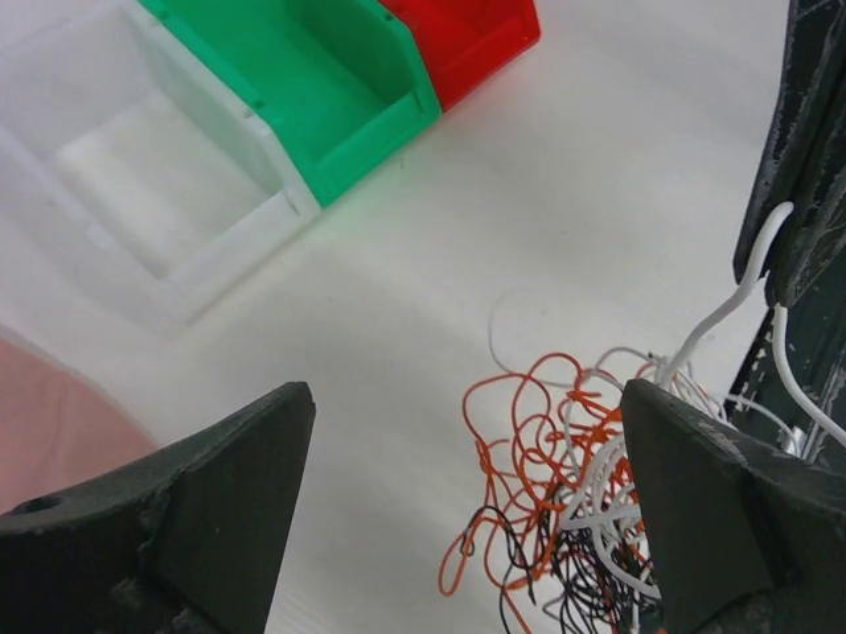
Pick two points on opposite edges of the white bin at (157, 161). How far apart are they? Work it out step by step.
Actual size ≈ 12.0 cm
Edge pixels: (65, 212), (213, 74)
Apparent size = √((213 - 65)² + (212 - 74)²) = 202 px
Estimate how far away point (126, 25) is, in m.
0.371
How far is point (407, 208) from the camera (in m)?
0.435
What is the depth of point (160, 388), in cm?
36.5
